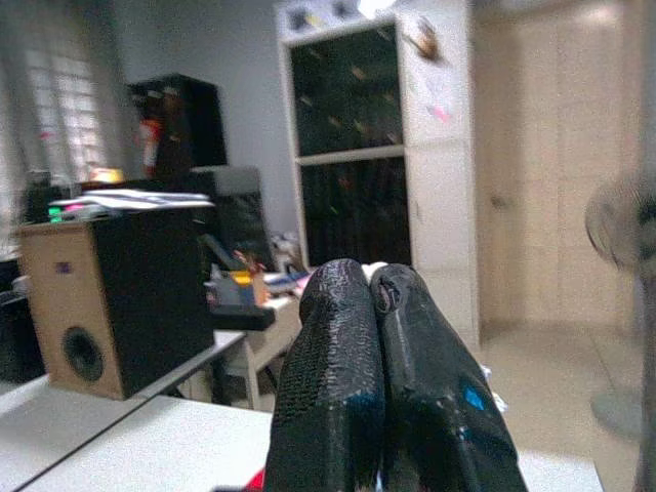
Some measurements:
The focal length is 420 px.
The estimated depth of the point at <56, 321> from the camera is 84.7cm.
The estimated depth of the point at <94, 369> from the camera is 82.5cm.
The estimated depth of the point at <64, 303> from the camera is 82.6cm.
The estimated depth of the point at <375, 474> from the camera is 6.0cm.
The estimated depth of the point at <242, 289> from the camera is 116.5cm.
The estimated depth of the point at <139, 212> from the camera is 84.0cm.
